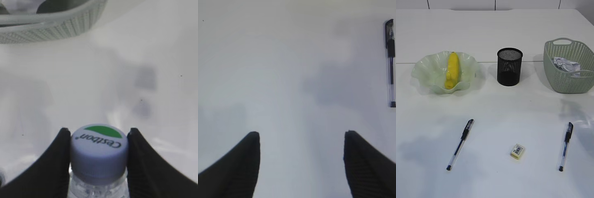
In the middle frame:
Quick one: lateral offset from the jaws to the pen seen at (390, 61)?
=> About 5.7 inches right.
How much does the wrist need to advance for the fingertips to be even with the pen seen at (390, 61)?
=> The pen seen at (390, 61): 9.0 inches.
